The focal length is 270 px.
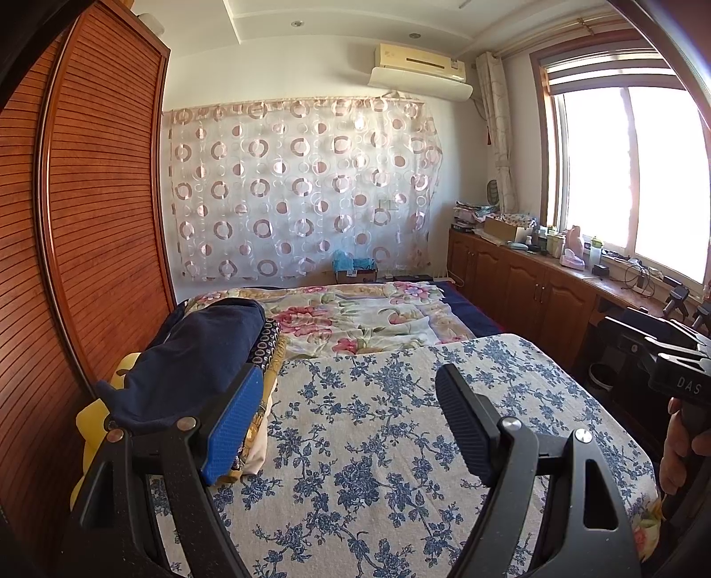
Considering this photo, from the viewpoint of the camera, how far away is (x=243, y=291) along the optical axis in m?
1.430

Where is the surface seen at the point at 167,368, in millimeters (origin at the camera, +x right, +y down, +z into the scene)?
(-220, 83, 271)

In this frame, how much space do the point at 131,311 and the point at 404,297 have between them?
49.83 inches

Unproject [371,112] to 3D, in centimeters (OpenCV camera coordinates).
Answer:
(16.7, -144.7, 177.6)

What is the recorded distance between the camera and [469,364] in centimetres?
45.5

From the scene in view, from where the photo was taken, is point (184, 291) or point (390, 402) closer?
point (390, 402)

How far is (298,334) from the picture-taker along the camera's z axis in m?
1.071

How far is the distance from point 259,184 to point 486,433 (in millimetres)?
2107

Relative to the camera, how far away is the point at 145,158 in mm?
806

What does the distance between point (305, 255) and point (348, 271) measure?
37.1cm

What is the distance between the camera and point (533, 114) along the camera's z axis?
1.398 m

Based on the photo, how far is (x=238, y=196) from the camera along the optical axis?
6.040 ft

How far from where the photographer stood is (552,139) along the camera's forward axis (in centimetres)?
134.4

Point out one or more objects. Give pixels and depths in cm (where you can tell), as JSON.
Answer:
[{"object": "wooden wardrobe", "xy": [89, 222]}, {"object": "blue-flowered cloth", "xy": [378, 445], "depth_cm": 30.7}]

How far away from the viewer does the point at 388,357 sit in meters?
0.486

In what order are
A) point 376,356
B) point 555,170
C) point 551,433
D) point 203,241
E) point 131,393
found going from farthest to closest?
1. point 203,241
2. point 555,170
3. point 376,356
4. point 551,433
5. point 131,393

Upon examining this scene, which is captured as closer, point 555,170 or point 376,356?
point 376,356

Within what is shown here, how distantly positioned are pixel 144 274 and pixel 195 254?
3.790 feet
